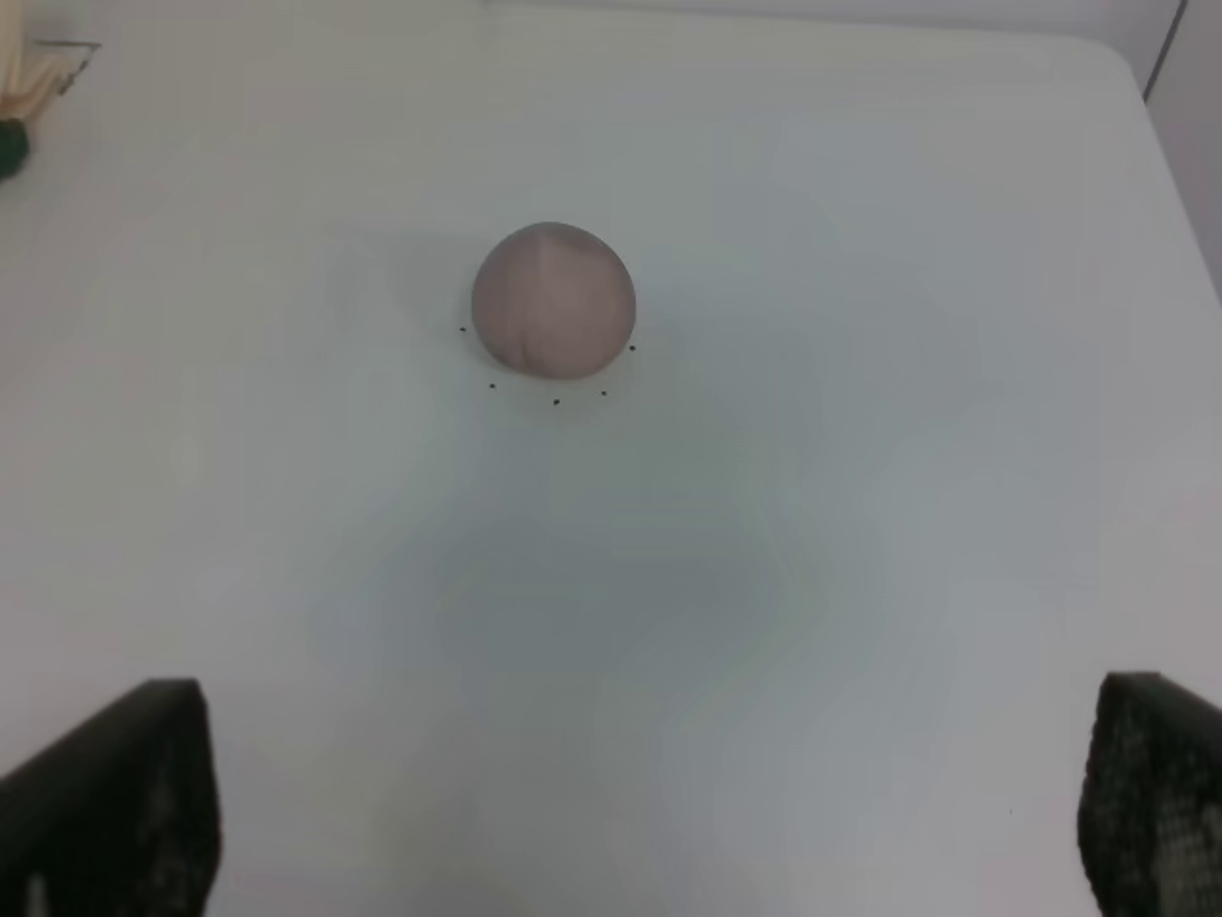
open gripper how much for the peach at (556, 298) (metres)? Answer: Approximately 0.068 m
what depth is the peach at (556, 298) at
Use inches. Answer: Approximately 18.0 in
